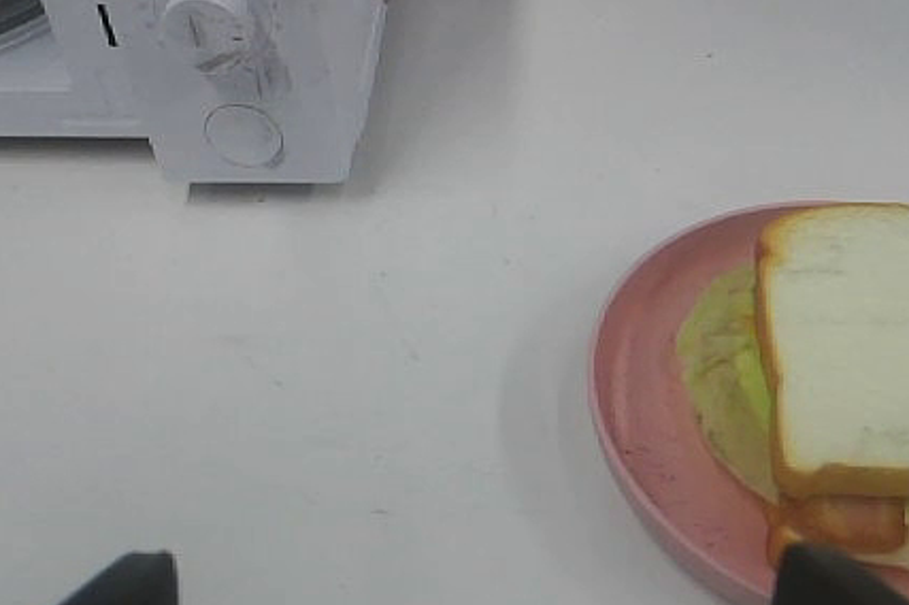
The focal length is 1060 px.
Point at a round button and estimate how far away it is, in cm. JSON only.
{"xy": [243, 133], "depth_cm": 50.5}
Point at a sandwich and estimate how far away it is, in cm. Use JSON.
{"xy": [871, 373], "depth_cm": 38.6}
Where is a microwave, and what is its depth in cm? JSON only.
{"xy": [190, 15], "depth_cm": 43.9}
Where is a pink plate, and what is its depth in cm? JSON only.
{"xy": [707, 518], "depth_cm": 40.5}
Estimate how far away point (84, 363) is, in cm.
47.8
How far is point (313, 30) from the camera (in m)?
0.46
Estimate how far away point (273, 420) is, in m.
0.45
